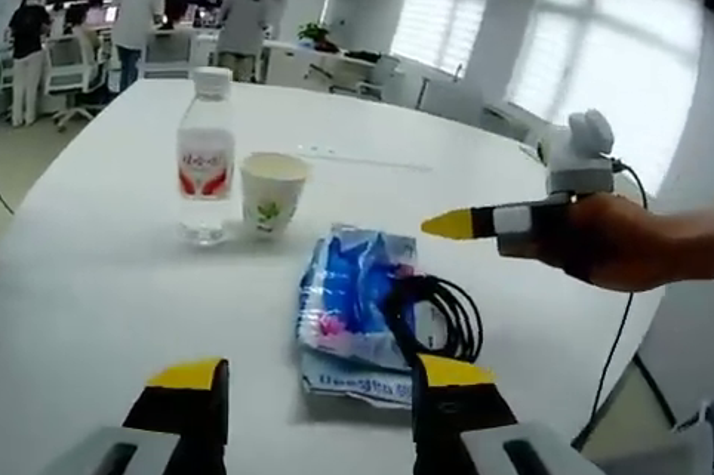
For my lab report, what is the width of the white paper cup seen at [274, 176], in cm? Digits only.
5.8

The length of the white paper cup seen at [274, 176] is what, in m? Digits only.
0.089

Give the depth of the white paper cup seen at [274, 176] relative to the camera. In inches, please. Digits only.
12.3

